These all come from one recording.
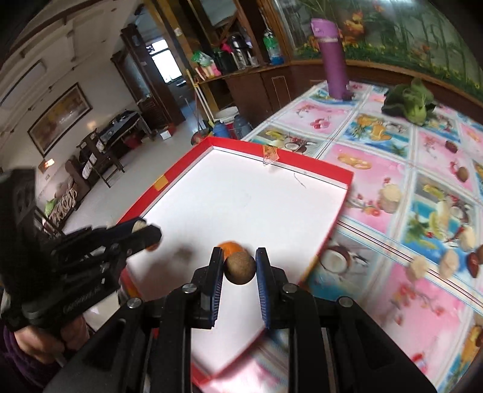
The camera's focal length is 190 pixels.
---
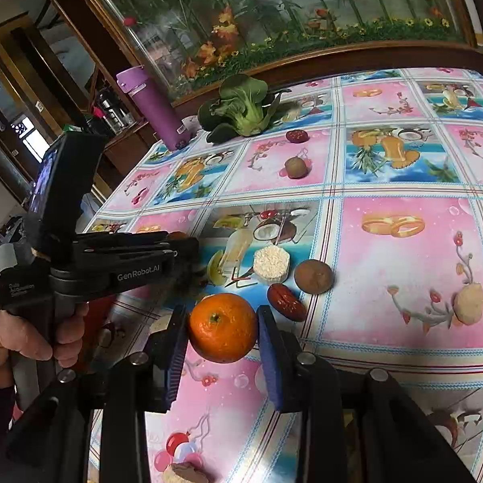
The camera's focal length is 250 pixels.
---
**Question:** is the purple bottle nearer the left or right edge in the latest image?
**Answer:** left

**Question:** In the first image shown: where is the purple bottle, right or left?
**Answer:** right

